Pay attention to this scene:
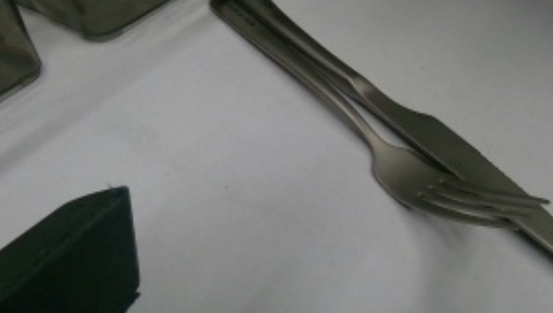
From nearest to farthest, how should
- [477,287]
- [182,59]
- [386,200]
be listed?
[477,287] → [386,200] → [182,59]

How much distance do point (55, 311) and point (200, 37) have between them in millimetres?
178

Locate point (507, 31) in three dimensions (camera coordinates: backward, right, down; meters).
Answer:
(-0.238, 0.130, -0.070)

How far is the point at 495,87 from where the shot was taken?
20.4cm

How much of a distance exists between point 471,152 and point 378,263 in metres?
0.06

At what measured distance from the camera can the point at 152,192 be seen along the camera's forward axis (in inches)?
6.20

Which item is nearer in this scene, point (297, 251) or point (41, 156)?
point (297, 251)

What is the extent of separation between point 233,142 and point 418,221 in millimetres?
77

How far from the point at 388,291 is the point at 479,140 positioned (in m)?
0.08

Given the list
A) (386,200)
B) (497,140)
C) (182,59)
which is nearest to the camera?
(386,200)

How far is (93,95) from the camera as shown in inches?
7.50

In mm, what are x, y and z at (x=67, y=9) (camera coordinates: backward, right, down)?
(-209, -94, -67)

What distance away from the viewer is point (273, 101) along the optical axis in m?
0.19

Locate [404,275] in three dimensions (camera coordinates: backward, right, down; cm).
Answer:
(-13.7, 4.1, 3.8)

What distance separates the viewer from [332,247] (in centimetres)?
14.4

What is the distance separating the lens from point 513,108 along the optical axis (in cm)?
19.4

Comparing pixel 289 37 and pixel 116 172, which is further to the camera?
pixel 289 37

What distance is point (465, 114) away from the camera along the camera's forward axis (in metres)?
0.19

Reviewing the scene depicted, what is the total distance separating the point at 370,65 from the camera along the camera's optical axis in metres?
0.21

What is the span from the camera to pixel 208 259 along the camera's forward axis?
0.461 ft

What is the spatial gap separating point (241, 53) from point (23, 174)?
106 millimetres

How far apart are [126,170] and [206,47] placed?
0.08 metres

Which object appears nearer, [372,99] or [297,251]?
[297,251]
